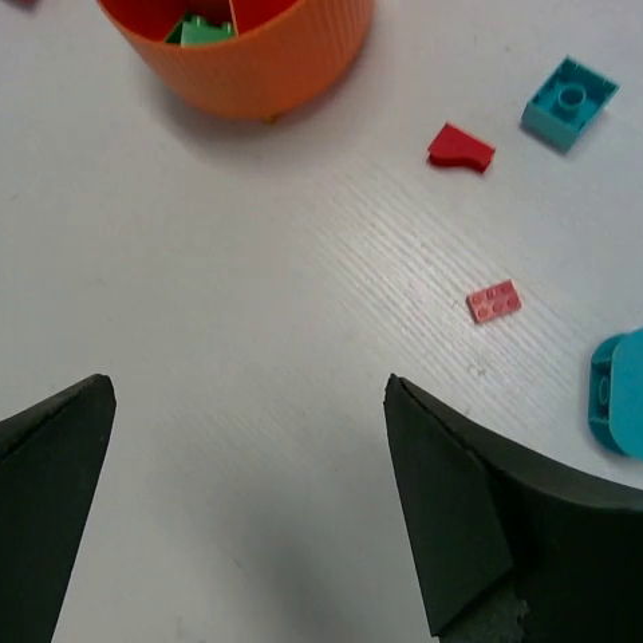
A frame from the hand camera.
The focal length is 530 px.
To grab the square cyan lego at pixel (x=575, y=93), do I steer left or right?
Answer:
right
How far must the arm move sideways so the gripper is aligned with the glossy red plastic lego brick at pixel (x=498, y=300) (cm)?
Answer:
right: 12.9 centimeters
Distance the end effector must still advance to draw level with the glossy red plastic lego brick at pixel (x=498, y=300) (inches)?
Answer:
4.3 inches
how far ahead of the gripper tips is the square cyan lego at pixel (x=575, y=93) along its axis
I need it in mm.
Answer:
188 millimeters
